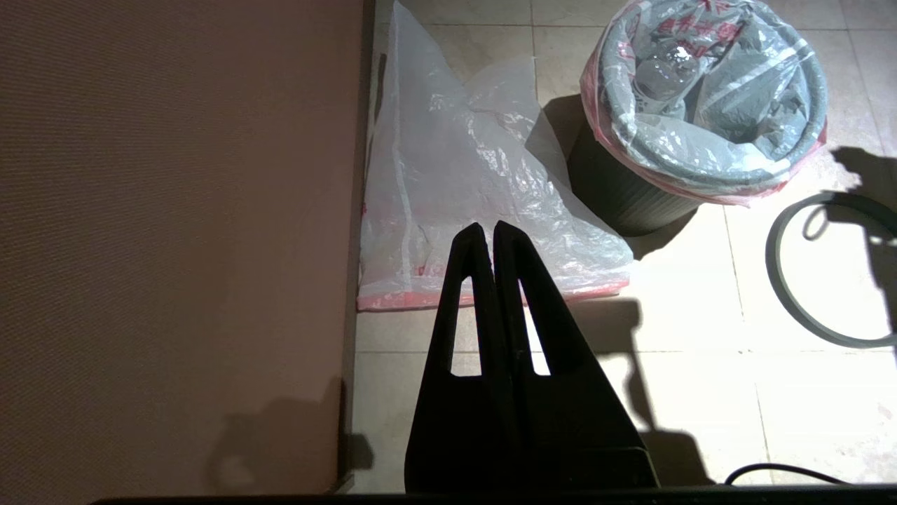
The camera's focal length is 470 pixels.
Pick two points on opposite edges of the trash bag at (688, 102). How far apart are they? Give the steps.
Real size ≈ 26.2 cm
Opposite edges: (583, 102), (826, 102)
Apparent size = 826 − 583 = 243 px
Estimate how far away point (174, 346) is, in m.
0.258
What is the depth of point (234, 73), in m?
0.325
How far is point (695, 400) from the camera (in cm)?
68.9
